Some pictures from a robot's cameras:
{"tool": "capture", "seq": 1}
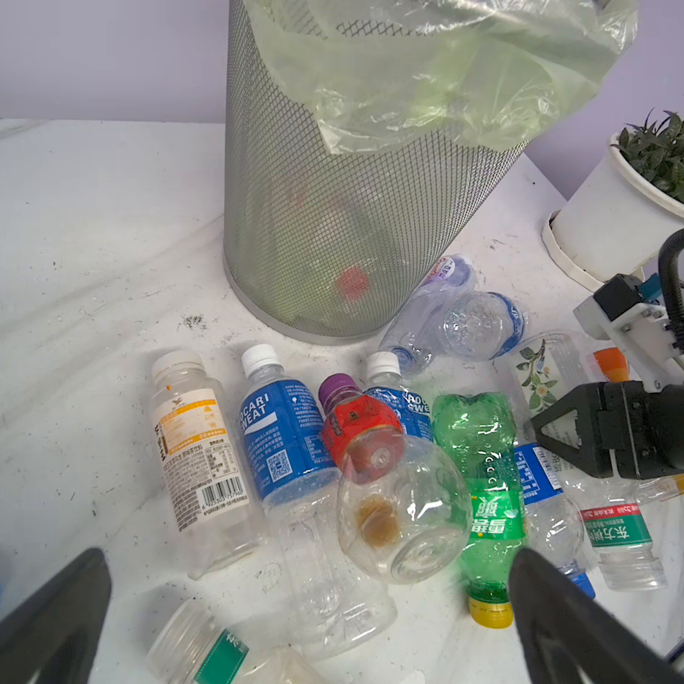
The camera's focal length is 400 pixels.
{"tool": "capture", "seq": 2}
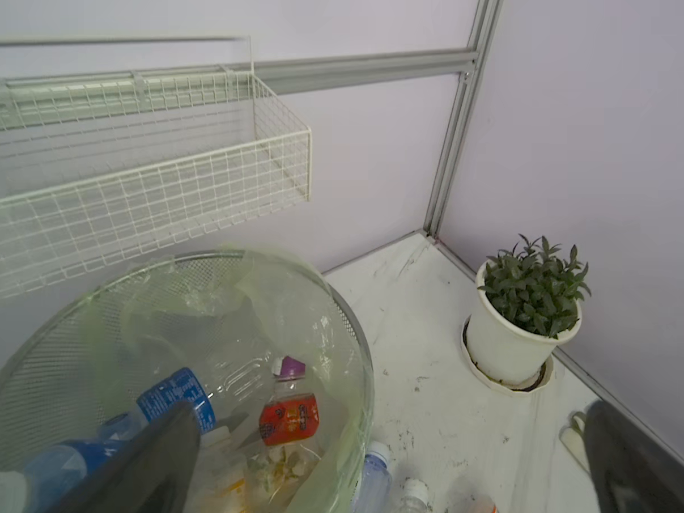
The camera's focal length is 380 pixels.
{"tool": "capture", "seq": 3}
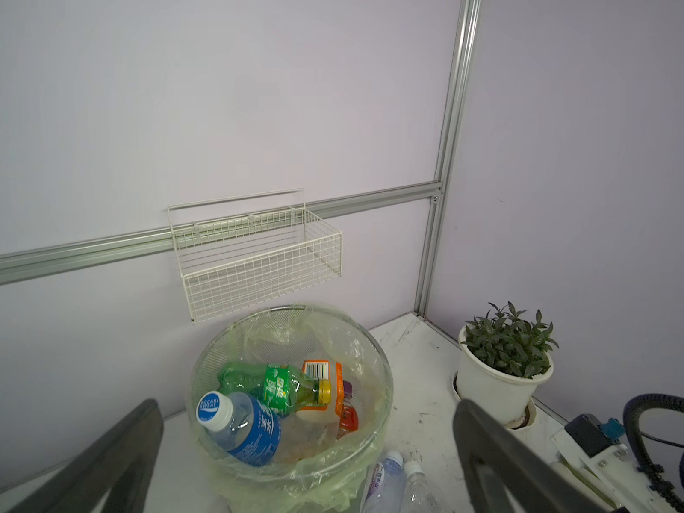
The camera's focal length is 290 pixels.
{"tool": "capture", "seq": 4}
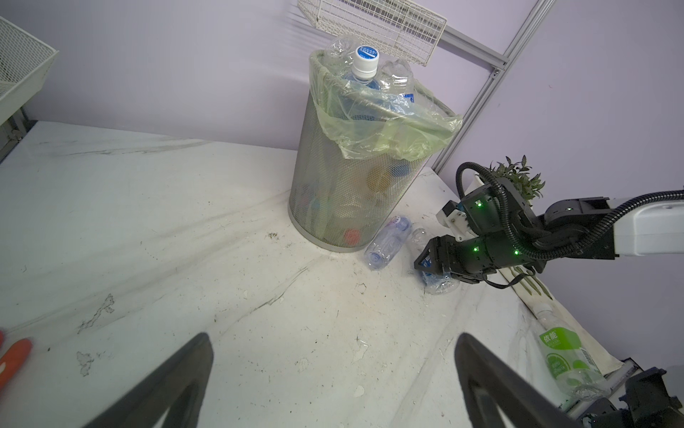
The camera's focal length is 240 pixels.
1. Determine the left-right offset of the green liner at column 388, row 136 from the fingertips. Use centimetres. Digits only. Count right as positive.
7.2
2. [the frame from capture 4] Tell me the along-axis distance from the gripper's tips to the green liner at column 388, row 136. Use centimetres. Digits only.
25.2
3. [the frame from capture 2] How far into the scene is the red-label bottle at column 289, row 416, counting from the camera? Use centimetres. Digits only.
36.5
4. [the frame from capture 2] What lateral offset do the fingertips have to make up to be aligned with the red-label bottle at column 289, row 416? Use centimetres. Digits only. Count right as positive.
-9.7
